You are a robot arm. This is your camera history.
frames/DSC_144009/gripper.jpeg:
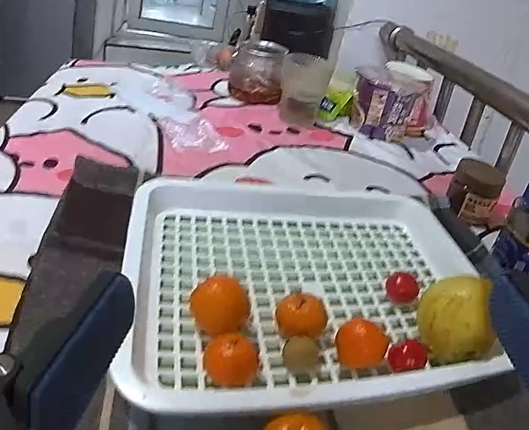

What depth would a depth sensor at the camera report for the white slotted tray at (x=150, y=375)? 271 mm
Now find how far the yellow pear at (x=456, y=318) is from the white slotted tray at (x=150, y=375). 217 mm
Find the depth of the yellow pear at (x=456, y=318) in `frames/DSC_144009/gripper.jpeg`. 285 mm
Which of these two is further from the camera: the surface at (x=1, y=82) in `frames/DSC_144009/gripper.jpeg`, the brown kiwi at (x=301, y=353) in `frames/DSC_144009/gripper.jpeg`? The surface at (x=1, y=82) in `frames/DSC_144009/gripper.jpeg`
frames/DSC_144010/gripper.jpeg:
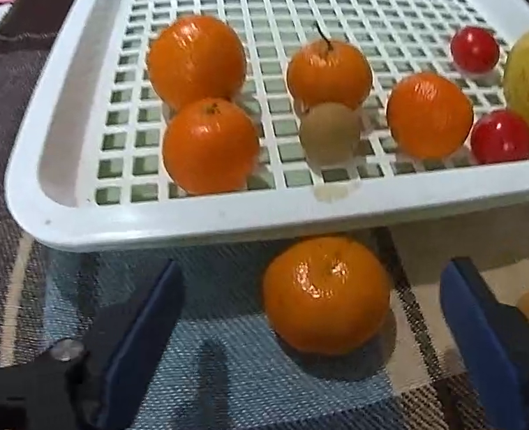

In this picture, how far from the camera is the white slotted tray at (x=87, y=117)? 187 mm
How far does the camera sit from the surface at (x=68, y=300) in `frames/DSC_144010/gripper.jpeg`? 147 mm
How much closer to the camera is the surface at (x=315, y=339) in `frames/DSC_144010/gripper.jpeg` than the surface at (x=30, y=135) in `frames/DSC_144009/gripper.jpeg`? 404 mm
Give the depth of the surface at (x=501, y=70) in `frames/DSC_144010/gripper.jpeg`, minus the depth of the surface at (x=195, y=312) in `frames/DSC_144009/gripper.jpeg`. -64 mm
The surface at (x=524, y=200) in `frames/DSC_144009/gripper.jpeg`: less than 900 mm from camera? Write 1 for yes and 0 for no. 1
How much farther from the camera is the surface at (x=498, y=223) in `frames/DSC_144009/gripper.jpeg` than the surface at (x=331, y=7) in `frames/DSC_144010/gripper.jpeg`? 281 mm
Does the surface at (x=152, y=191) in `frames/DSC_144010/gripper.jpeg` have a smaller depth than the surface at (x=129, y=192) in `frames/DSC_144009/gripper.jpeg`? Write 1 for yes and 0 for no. 1
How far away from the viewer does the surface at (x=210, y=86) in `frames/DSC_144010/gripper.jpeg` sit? 168 mm
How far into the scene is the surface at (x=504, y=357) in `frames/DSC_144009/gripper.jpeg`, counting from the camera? 288 mm
